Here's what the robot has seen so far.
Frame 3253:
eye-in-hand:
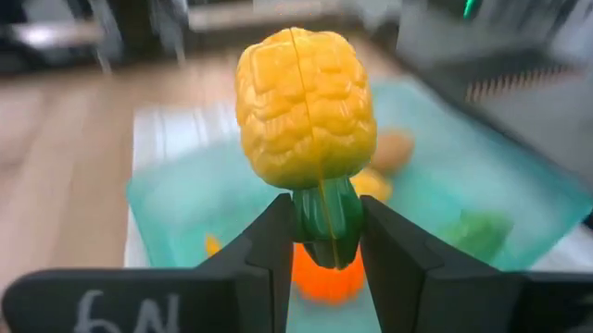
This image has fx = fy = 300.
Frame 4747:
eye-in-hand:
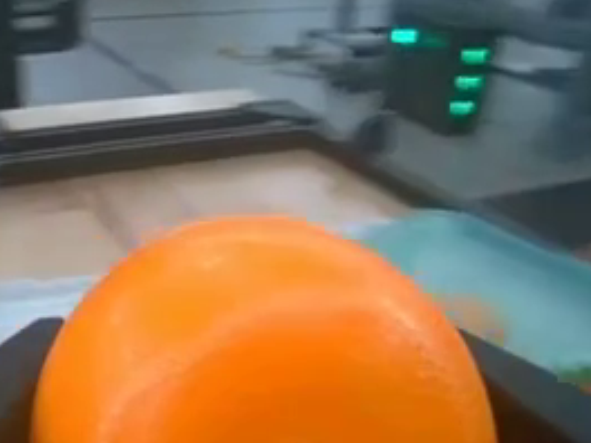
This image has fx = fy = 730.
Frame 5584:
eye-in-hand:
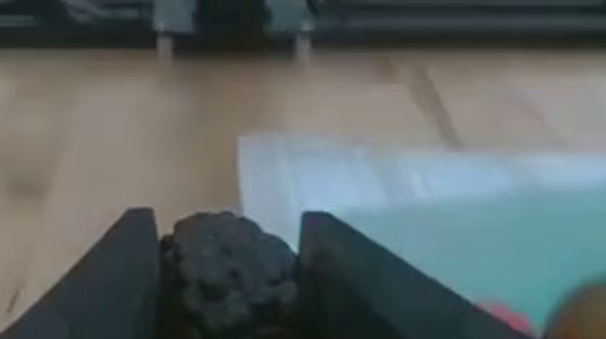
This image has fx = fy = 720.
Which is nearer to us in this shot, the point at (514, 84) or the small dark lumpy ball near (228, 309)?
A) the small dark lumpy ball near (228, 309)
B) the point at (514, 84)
A
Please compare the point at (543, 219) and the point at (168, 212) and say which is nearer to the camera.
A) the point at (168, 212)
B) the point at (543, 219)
B
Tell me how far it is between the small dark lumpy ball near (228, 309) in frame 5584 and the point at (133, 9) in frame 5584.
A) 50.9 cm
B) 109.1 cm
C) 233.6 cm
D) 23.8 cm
A
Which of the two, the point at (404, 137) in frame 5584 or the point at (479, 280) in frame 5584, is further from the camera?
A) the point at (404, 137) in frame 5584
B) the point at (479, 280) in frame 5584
A
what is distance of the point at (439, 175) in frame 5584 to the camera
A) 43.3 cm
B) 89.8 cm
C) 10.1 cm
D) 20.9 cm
A
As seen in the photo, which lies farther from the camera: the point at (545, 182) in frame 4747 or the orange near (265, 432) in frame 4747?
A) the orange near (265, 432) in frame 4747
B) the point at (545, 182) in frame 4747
B
